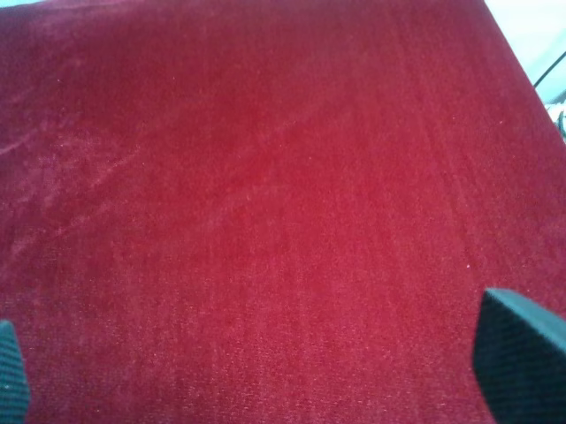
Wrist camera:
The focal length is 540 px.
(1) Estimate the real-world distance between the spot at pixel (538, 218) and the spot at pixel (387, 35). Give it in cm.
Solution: about 24.4 cm
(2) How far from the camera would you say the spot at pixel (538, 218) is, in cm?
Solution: about 43.4 cm
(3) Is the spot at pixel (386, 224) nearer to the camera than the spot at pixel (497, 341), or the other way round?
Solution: the spot at pixel (497, 341)
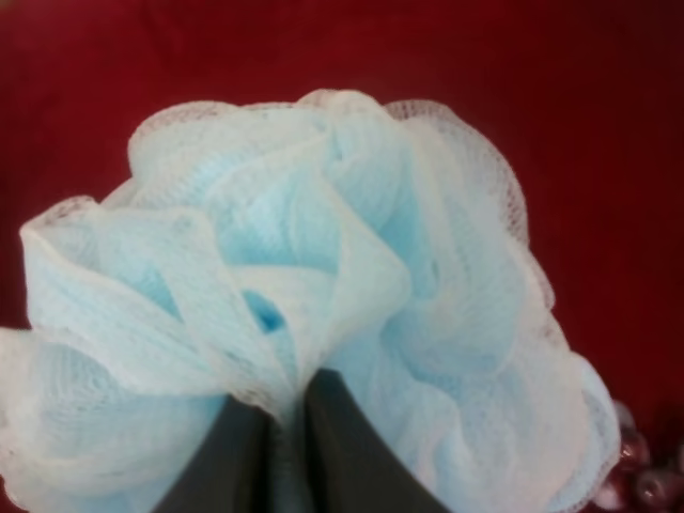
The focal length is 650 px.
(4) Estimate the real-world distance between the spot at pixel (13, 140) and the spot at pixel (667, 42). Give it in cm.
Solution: about 41.6 cm
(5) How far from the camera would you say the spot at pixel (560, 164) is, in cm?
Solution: about 39.1 cm
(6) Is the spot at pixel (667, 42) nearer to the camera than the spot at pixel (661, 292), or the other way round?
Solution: the spot at pixel (661, 292)
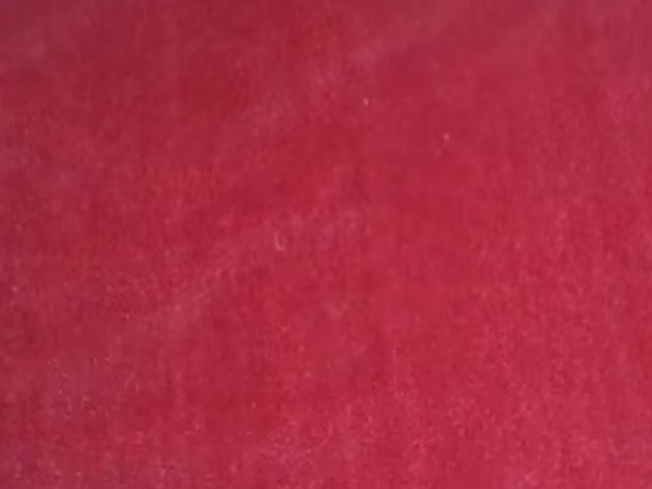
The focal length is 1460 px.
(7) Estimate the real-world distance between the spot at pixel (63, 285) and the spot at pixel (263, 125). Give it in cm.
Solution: about 8.4 cm
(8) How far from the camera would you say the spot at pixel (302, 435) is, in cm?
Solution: about 40.7 cm
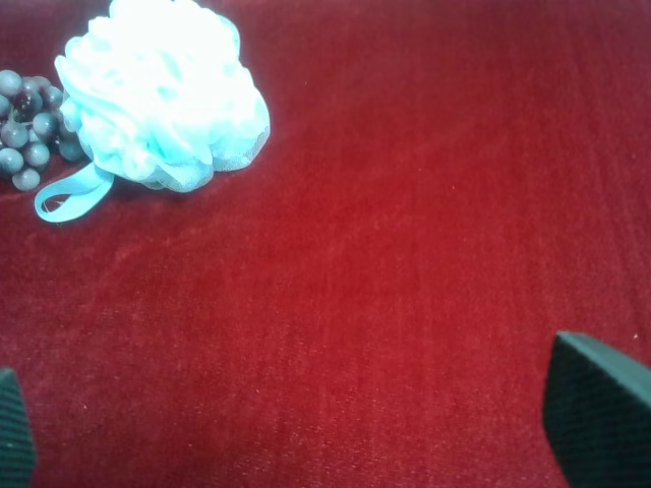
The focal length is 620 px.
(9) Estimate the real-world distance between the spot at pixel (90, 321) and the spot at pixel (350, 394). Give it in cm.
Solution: about 17.7 cm
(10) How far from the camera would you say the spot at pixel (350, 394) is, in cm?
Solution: about 37.5 cm
